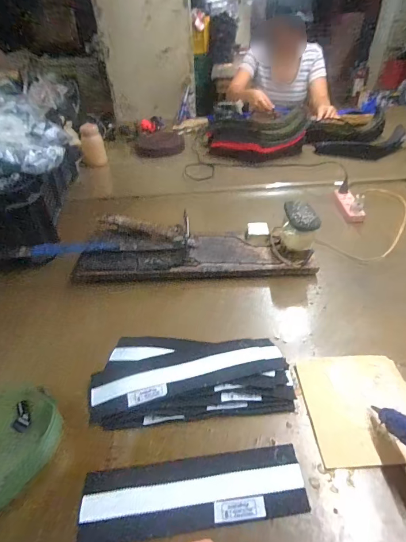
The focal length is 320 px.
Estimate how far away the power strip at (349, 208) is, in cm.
88.0
